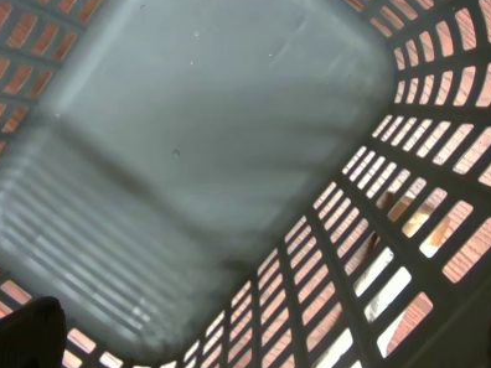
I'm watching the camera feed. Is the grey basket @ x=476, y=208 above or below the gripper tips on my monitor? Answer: In the image, the grey basket @ x=476, y=208 is above the gripper tips.
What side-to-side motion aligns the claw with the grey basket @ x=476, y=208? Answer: The side offset from the fingertips to the grey basket works out to 80 mm to the right.
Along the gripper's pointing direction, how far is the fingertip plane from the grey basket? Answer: Projected onto the approach axis, the distance from the fingertips to the grey basket comes to 64 mm.
